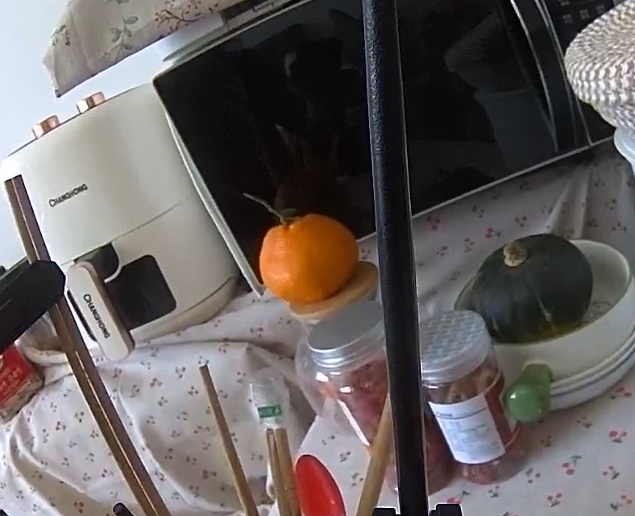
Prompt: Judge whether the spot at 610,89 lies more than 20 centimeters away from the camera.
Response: yep

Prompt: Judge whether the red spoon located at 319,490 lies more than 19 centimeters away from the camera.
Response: yep

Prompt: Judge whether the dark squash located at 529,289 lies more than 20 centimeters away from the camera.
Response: yep

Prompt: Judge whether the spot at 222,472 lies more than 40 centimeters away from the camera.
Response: yep

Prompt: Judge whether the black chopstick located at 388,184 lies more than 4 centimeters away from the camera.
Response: yep

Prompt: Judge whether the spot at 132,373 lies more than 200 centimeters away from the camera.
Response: nope

